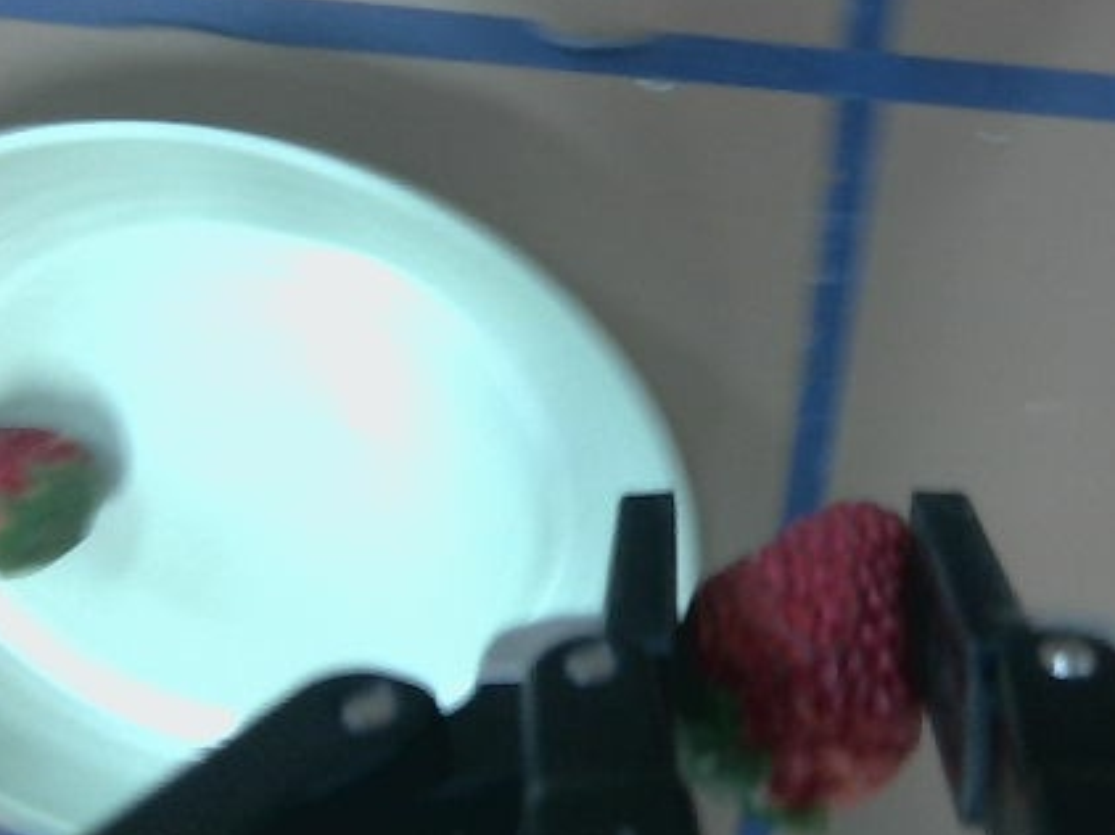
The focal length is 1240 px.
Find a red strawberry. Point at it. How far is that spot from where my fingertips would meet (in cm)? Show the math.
Where the fingertips would meet: at (798, 555), depth ~ 15.9 cm
Red strawberry: at (801, 720), depth ~ 12.9 cm
Ahead = object depth - fingertip depth = 12.9 - 15.9 = -3.0 cm
Right of the fingertips ~ -0.2 cm
Down from the fingertips ~ 1.0 cm
Straight-line distance = sqrt(ahead**2 + right**2 + down**2) = sqrt((-3.0)**2 + (-0.2)**2 + 1.0**2) = 3.2 cm
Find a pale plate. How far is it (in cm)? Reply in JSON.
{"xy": [373, 432], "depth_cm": 27.2}
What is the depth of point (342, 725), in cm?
10.1
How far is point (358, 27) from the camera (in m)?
0.24
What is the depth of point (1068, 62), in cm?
24.6
